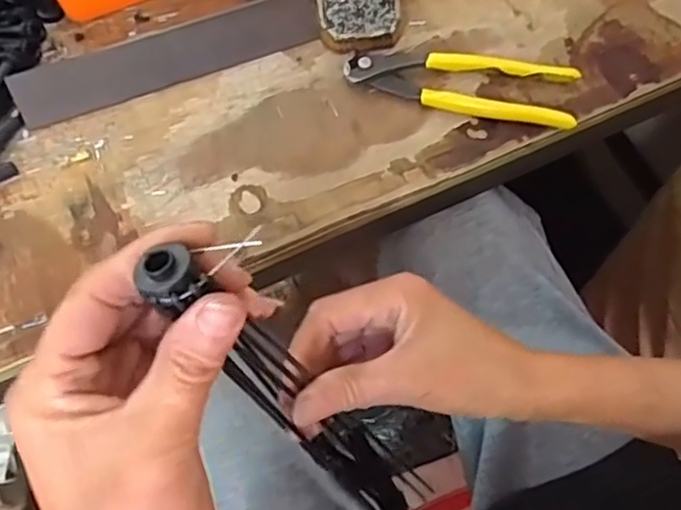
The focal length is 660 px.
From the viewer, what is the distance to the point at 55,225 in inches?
17.65

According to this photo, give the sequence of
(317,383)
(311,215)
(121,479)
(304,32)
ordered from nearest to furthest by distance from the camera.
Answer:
(121,479), (317,383), (311,215), (304,32)

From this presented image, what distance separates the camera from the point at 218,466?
441 millimetres

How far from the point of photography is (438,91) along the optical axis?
455mm

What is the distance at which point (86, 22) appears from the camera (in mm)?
510

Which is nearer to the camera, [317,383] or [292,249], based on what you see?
[317,383]

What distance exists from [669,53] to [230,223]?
33.6cm

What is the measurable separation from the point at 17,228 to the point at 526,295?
35.0cm

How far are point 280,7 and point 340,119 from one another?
0.321ft

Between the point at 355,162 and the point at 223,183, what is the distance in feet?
0.30

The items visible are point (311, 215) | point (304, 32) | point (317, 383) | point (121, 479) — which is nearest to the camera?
point (121, 479)

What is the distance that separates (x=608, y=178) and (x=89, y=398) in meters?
1.07

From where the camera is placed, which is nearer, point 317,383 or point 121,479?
point 121,479

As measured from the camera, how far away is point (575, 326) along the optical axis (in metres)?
0.46

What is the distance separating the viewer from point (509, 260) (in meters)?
0.47

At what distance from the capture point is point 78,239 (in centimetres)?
44.4

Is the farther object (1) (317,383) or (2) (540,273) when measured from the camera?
(2) (540,273)

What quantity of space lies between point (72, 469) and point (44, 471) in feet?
0.03

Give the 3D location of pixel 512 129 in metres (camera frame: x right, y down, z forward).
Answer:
(0.121, -0.087, 0.447)

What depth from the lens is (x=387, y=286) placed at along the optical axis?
0.33 metres

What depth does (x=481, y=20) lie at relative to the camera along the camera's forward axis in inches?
19.22

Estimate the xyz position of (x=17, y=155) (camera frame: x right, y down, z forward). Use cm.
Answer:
(-22.3, -7.0, 46.9)

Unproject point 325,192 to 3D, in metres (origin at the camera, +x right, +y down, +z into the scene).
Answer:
(-0.009, -0.043, 0.447)
